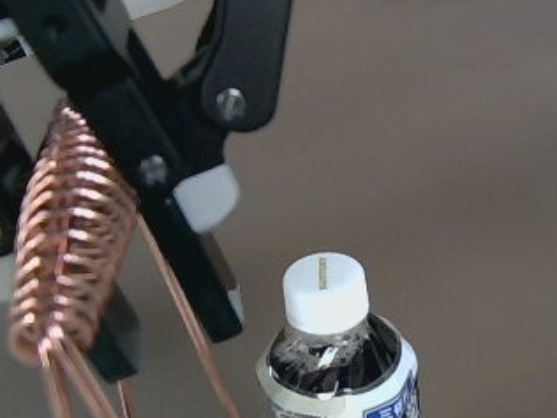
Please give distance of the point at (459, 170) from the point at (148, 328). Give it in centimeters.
29.4
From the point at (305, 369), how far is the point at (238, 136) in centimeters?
61.3
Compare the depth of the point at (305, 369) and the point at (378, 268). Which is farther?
point at (378, 268)
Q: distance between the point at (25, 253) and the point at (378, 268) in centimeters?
50.7
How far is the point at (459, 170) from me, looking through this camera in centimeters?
70.6
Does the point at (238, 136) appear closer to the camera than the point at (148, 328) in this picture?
Nope
